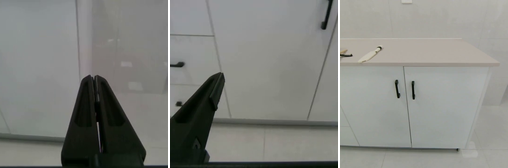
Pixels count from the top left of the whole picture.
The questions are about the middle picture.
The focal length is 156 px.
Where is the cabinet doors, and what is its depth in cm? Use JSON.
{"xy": [267, 60], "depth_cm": 58.0}
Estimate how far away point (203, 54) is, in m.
0.567
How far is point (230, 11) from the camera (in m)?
0.472
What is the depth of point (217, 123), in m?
0.872
